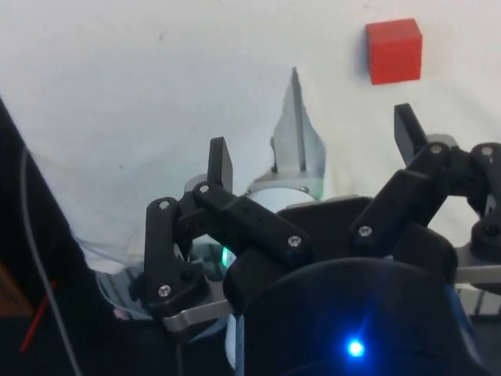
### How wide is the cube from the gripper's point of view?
5.5cm

